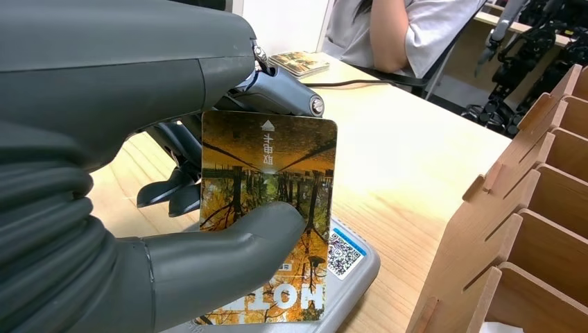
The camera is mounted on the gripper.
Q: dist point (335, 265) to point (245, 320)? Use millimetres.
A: 48 millimeters
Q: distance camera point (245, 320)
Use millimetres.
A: 115 millimeters
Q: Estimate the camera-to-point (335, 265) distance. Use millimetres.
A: 141 millimeters
